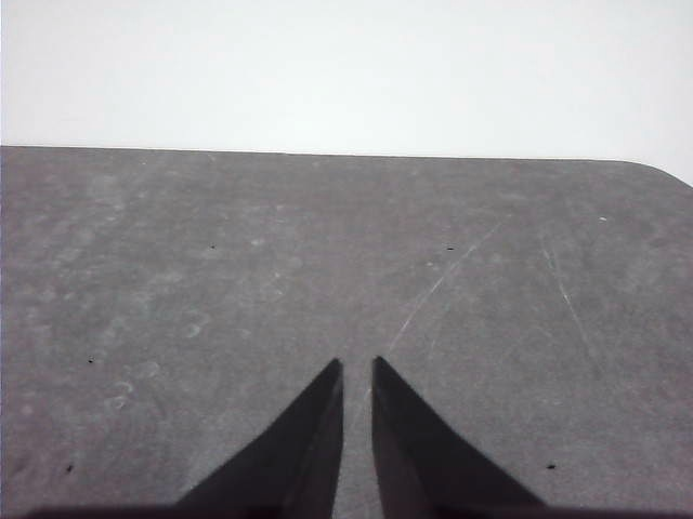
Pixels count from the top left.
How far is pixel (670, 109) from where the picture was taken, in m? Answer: 0.678
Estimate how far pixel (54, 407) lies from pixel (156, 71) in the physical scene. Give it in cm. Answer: 50.7
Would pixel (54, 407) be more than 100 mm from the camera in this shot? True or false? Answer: true
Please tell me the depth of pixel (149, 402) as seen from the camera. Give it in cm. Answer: 28.7
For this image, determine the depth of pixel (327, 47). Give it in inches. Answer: 25.0
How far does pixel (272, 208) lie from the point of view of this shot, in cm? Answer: 54.0
